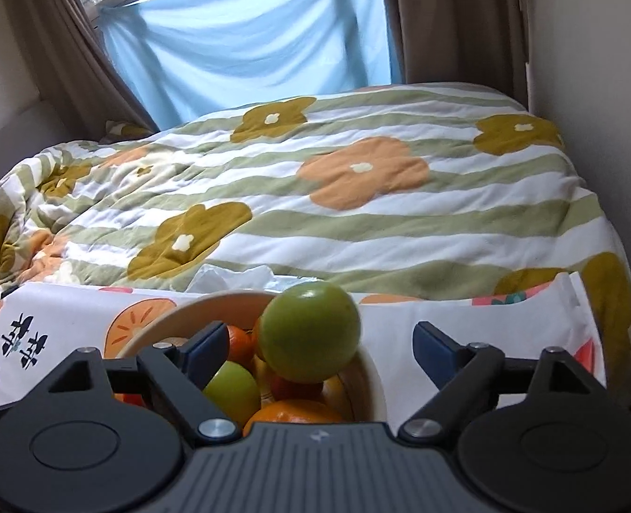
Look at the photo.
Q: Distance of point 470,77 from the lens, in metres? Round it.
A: 1.09m
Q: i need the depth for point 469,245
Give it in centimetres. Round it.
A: 50cm
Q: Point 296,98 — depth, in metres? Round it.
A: 1.10m
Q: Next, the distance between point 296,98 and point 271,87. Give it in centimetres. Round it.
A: 38cm
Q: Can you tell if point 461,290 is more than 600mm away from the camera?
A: no
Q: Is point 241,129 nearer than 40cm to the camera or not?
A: no
